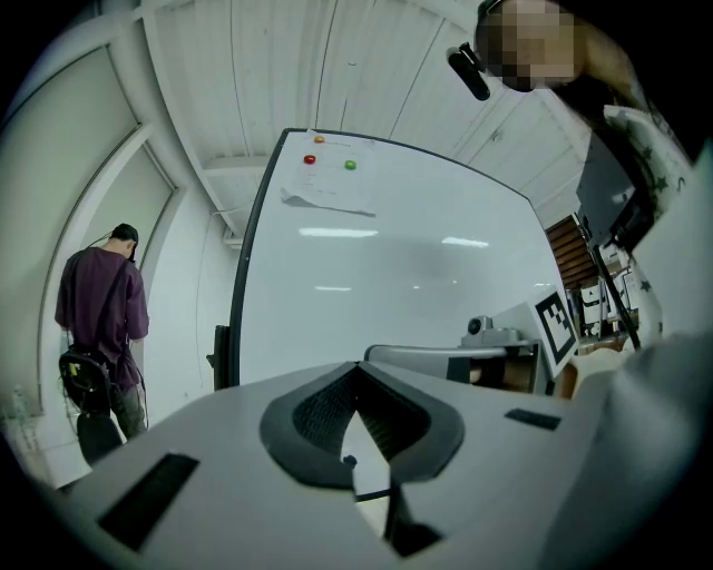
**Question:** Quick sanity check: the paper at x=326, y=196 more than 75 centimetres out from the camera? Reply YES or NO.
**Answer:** NO

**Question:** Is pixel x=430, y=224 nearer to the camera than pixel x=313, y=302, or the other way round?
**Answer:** Pixel x=313, y=302

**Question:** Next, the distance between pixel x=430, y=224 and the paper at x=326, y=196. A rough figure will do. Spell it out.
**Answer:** Twenty-four centimetres

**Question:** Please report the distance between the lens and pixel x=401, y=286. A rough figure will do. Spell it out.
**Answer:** Thirty centimetres

